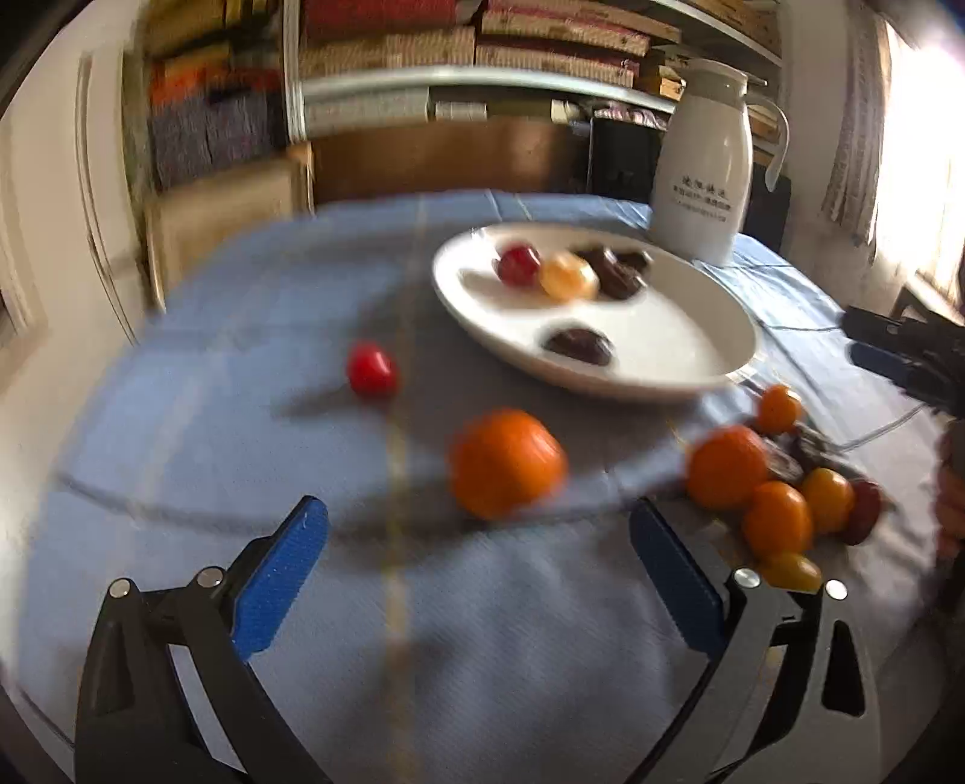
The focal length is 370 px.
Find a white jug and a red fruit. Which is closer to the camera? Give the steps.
White jug: at (701, 181), depth ≈ 34.6 cm
Red fruit: at (373, 374), depth ≈ 20.0 cm
Depths: 20.0 < 34.6
Answer: red fruit
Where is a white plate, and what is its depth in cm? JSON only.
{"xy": [681, 338], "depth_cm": 25.9}
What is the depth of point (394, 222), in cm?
46.2
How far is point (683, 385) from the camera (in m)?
0.168
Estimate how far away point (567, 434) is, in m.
0.195
